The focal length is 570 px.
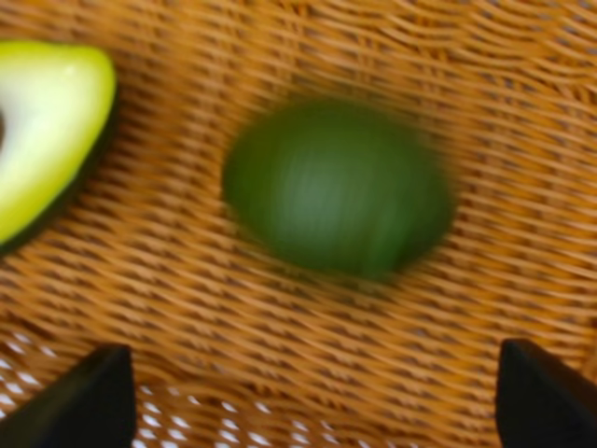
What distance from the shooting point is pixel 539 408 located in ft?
0.328

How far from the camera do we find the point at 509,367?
0.365ft

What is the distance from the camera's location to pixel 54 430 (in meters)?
0.086

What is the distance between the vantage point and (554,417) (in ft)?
0.311

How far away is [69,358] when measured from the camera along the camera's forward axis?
18.6 centimetres
